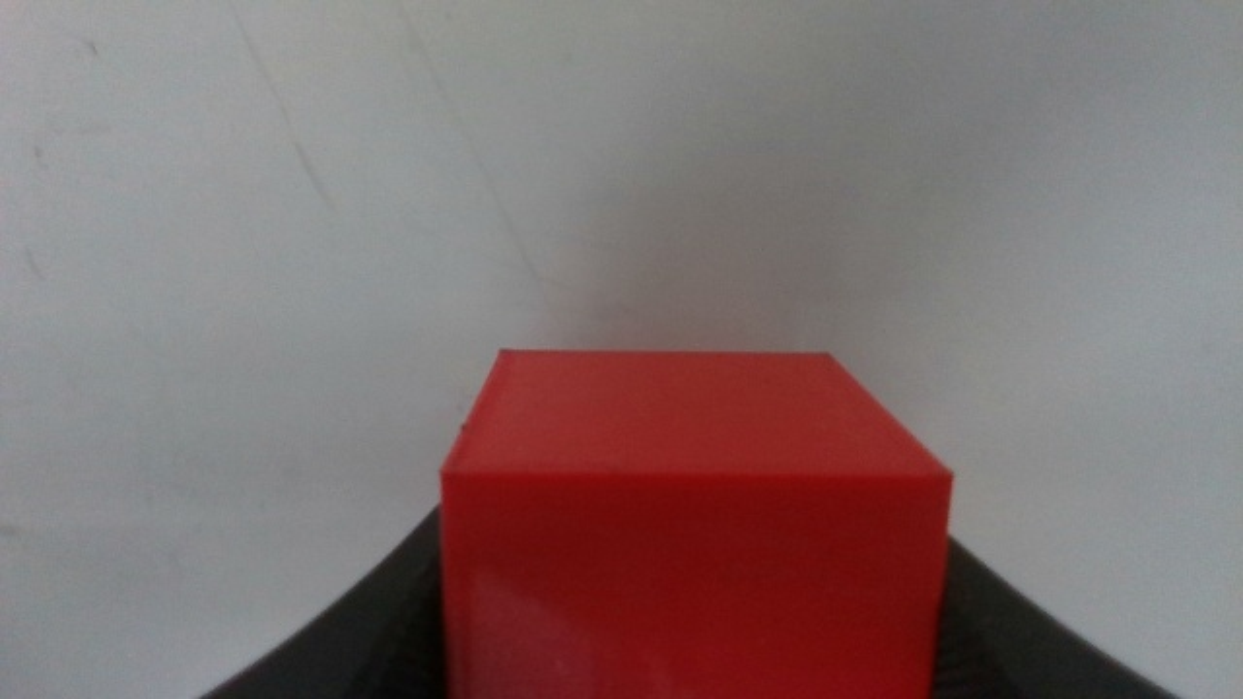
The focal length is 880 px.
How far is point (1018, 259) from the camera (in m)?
0.144
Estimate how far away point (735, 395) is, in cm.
10.6
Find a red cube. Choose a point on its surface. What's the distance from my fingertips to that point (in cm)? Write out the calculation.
Where the fingertips would meet: at (662, 590), depth ≈ 11.9 cm
Red cube: at (692, 525), depth ≈ 8.1 cm
Ahead = object depth - fingertip depth = 8.1 - 11.9 = -3.8 cm
Right of the fingertips ≈ 0.0 cm
Down from the fingertips ≈ -1.6 cm
Distance = sqrt(ahead^2 + right^2 + down^2) = sqrt((-3.8)^2 + 0.0^2 + (-1.6)^2) = 4.1 cm
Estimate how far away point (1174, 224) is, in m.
0.144
